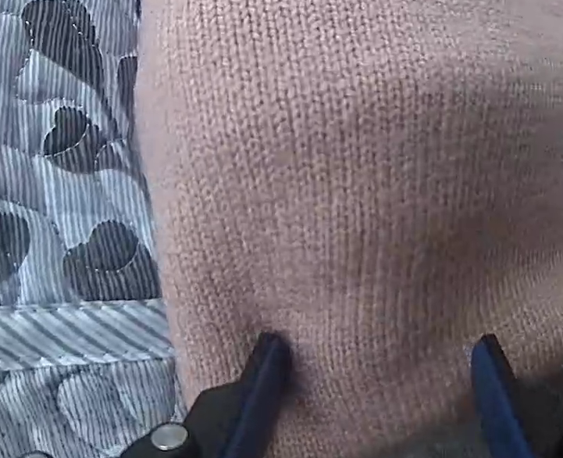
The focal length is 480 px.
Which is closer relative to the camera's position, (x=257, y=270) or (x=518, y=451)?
(x=518, y=451)

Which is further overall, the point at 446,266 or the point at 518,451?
the point at 446,266

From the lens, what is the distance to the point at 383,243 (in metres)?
0.107

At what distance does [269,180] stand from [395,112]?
0.102 feet

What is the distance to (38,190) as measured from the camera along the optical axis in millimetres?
118

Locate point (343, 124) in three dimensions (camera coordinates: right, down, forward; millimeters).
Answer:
(13, -22, 101)

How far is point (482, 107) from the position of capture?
4.28 inches

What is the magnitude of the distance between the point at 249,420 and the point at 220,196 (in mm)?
48

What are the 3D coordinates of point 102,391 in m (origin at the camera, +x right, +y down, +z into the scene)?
(-0.049, 0.042, 0.117)

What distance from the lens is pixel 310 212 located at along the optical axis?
10.6cm

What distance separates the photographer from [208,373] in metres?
0.114

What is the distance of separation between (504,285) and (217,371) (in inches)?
3.23

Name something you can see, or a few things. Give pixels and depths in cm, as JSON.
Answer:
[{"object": "pink knit hat", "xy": [375, 71], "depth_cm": 10.0}]

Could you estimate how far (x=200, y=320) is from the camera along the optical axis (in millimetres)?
113

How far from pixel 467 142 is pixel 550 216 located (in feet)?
0.159

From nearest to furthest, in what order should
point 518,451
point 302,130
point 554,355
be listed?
point 518,451 < point 302,130 < point 554,355

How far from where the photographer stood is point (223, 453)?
0.253 ft

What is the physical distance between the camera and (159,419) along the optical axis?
0.122m
